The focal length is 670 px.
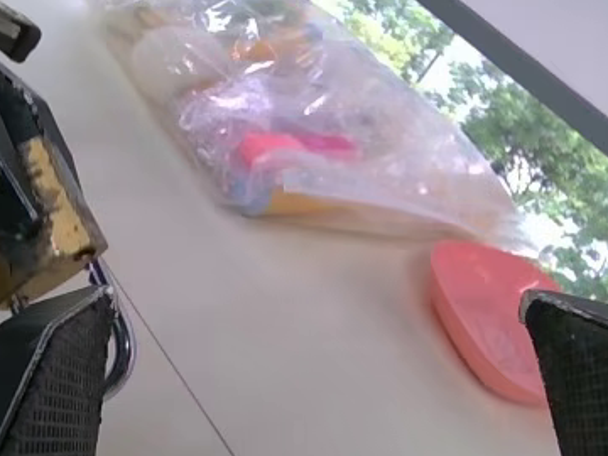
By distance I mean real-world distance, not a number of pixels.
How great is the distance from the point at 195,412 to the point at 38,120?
222 mm

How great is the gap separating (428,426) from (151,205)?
0.215m

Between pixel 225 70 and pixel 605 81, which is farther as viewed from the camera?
pixel 605 81

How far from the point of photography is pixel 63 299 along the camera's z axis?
3.36 inches

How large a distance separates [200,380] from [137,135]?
21.2cm

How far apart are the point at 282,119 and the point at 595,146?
0.384 metres

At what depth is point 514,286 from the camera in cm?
51.8

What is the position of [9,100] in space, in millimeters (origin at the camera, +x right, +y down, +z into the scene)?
(-52, -23, 114)

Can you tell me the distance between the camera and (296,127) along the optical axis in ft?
1.617

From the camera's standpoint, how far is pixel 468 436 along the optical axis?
40.7 cm

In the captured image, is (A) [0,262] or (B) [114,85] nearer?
(A) [0,262]

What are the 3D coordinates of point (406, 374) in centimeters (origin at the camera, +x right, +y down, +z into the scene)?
(6.3, 9.2, 42.4)

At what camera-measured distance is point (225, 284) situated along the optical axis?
1.301 feet

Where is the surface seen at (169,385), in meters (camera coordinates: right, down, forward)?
(-0.065, 0.076, 0.313)

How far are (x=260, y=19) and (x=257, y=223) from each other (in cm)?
21.0

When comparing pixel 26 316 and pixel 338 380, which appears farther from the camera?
pixel 338 380

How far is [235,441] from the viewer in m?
0.308

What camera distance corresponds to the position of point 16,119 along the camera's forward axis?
0.369 ft

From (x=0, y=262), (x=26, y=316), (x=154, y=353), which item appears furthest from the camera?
(x=154, y=353)

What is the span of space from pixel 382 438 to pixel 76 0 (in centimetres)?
45.1

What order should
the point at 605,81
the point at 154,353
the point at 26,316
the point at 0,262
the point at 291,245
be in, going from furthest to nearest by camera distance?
the point at 605,81 > the point at 291,245 > the point at 154,353 > the point at 0,262 > the point at 26,316

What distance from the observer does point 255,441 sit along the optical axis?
1.031 ft

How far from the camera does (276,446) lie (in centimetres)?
31.8
